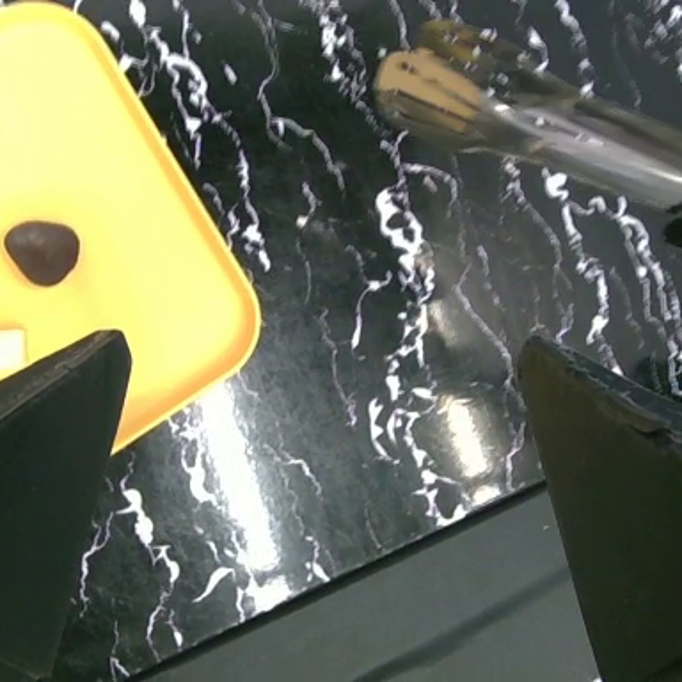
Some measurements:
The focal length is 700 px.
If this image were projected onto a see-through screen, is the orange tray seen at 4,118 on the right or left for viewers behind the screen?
Right.
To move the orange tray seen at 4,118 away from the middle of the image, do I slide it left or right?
Left.
